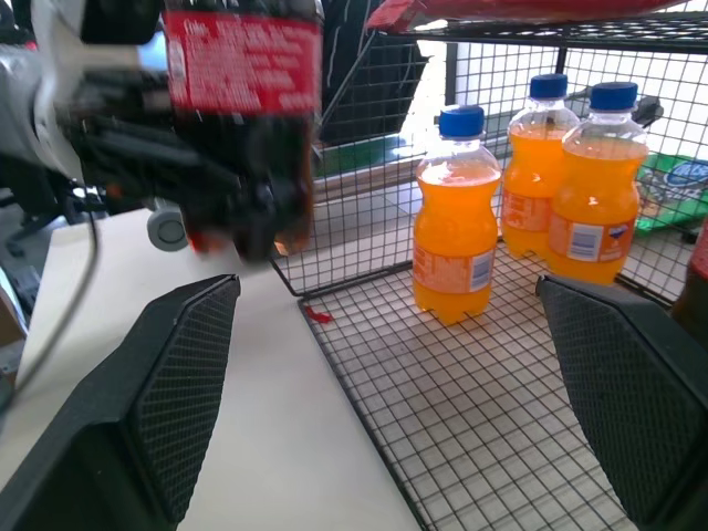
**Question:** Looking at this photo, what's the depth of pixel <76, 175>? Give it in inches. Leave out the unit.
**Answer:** 8.3

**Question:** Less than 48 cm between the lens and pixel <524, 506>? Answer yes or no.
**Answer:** yes

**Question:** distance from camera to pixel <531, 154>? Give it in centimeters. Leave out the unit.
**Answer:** 36.2

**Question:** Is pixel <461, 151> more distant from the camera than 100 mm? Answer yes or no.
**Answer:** yes

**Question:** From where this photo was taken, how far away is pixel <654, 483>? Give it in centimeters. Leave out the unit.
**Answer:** 6.3

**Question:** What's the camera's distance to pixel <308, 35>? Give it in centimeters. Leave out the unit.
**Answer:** 15.3

